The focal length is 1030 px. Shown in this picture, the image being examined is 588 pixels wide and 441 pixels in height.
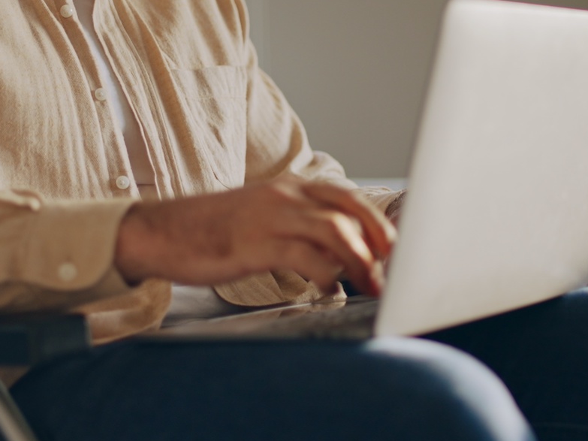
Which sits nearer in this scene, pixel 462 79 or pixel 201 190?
pixel 462 79

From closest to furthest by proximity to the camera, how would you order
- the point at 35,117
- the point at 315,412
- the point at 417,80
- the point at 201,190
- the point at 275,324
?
the point at 315,412
the point at 275,324
the point at 35,117
the point at 201,190
the point at 417,80

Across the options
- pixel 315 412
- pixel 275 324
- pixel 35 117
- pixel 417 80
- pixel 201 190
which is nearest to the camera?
pixel 315 412

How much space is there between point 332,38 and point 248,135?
1815 mm

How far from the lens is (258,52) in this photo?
297 cm

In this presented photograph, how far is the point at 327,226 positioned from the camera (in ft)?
2.11

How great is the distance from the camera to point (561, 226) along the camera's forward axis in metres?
0.85

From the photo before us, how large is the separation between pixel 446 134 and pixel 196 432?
0.80ft

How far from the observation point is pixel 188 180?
1.13 meters

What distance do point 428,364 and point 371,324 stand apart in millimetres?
84

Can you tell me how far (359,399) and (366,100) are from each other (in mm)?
2562

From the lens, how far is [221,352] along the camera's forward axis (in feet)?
2.28

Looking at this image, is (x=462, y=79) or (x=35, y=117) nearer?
(x=462, y=79)

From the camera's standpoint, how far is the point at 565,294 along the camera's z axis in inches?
38.3

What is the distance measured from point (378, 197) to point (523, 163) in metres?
0.41

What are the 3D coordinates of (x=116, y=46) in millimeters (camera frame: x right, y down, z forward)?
(-195, -191, 1124)

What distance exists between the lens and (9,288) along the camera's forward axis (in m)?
0.71

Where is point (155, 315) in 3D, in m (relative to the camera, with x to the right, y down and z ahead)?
(-0.13, 0.09, 0.96)

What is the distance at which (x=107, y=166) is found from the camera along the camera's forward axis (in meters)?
1.01

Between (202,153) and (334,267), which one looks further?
(202,153)

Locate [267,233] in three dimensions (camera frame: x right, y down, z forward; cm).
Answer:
(-2, 1, 66)

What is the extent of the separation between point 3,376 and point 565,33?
505 millimetres

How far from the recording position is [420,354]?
0.64 metres
